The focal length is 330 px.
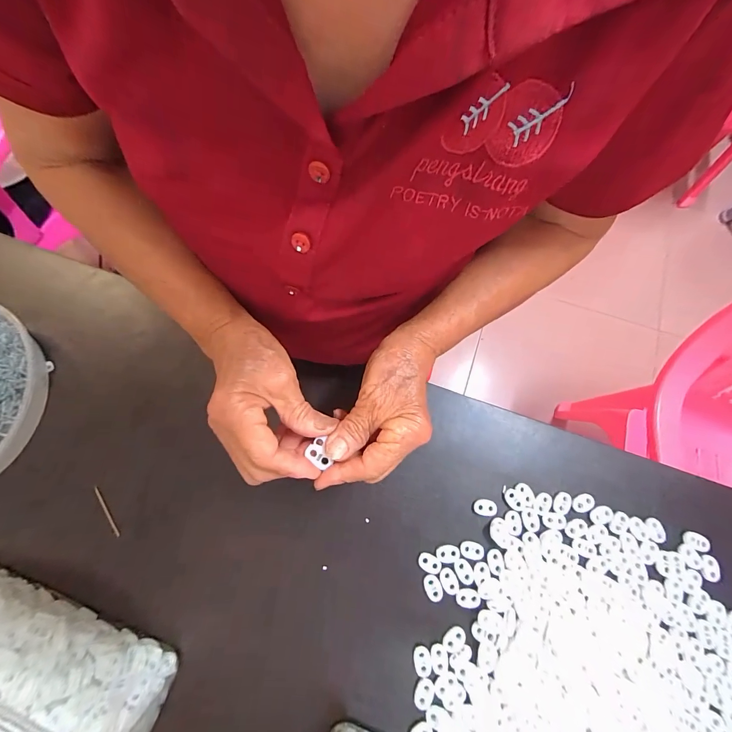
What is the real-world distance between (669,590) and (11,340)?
73.7 cm

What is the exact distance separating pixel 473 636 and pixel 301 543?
0.597 ft

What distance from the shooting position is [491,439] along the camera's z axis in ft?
1.20

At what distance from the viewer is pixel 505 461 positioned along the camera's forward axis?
357mm

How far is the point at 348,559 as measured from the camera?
32.9cm

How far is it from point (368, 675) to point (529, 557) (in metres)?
0.18

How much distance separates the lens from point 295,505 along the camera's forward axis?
0.36 metres

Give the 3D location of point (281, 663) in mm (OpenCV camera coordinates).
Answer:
(-77, 271, 304)

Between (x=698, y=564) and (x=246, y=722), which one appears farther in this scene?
(x=698, y=564)

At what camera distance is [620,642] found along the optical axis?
30.1 centimetres

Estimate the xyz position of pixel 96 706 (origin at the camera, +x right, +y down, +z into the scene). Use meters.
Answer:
(-0.222, 0.281, 0.275)

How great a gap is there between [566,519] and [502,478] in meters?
0.07

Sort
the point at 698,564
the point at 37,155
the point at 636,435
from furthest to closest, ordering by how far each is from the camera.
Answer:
the point at 636,435 > the point at 698,564 > the point at 37,155

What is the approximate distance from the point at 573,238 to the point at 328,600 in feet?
1.28

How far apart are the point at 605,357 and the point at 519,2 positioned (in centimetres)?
150.9

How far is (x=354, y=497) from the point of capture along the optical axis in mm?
349

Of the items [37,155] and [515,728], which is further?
[515,728]

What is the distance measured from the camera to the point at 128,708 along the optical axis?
28.4 cm

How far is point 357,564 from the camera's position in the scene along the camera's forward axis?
32.7cm

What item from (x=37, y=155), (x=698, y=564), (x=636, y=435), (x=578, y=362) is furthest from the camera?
(x=578, y=362)

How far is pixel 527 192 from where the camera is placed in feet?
0.59

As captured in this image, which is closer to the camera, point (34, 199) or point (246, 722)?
point (246, 722)

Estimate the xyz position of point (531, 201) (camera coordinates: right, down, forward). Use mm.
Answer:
(92, -91, 185)
